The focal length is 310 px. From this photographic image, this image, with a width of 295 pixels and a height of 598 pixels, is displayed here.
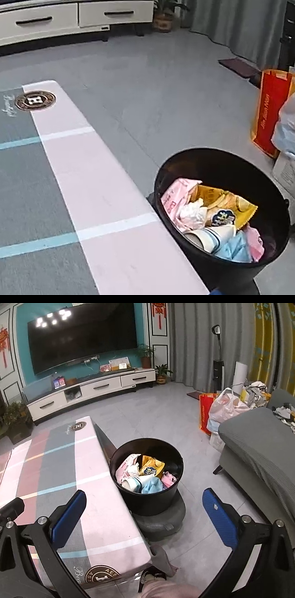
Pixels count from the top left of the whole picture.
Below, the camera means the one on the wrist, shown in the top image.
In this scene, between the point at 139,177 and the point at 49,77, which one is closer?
the point at 139,177

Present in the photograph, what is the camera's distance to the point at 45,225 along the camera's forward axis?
0.356m

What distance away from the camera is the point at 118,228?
37.3 centimetres

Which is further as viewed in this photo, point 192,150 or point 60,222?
point 192,150

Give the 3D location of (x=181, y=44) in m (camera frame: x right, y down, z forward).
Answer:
(0.288, -0.812, 2.327)

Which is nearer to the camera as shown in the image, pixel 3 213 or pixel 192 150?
pixel 3 213

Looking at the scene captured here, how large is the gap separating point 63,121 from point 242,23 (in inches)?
85.87

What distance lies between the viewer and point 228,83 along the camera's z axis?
186.8cm

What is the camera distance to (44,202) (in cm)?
38.6

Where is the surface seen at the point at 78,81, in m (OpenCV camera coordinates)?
(-0.354, -0.359, 1.592)

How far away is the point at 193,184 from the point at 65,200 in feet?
0.681

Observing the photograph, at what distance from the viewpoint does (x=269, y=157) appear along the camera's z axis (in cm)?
130.3

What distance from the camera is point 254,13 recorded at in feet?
6.919

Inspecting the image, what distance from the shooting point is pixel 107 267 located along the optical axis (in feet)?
1.069

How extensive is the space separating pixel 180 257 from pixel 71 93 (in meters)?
1.273

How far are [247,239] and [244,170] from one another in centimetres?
13.7

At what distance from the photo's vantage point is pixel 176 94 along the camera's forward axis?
1.619 metres
